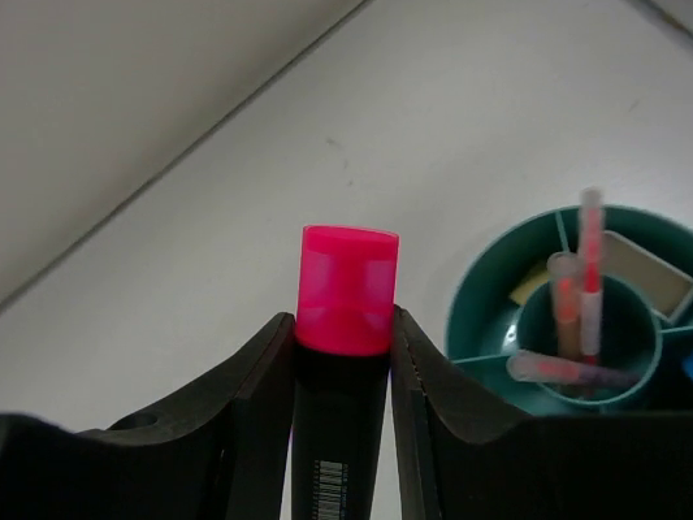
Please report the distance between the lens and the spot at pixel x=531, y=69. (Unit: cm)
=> Close to 41.5cm.
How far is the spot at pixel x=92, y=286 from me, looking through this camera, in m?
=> The camera is 0.606m from the spot at pixel x=92, y=286.
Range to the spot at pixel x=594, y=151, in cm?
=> It's about 36.9cm away.
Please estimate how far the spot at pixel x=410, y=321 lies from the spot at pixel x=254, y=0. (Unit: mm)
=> That's roughly 466mm.
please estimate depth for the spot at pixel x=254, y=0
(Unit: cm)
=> About 49.8cm from the camera.
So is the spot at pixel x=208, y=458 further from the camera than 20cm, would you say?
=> No.
